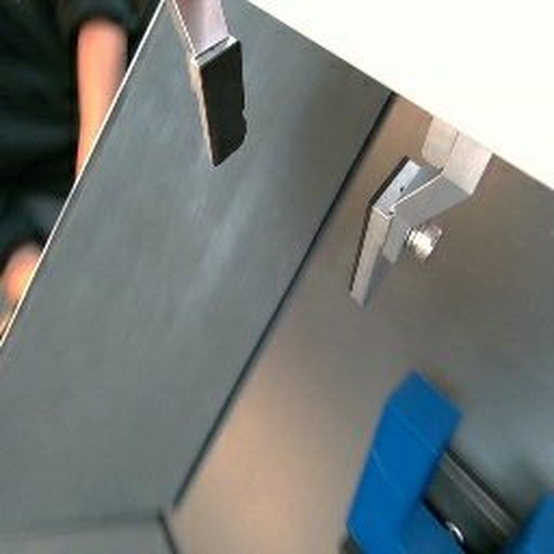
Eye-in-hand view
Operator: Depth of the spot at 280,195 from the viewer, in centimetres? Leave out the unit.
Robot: 32.7
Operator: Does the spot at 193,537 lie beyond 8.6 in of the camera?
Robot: yes
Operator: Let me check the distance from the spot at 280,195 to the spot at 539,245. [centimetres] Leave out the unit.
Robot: 20.7
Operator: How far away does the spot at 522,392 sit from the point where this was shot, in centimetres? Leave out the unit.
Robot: 22.5
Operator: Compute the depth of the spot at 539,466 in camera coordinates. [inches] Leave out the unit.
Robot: 8.4
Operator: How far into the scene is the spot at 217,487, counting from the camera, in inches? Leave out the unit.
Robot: 13.2
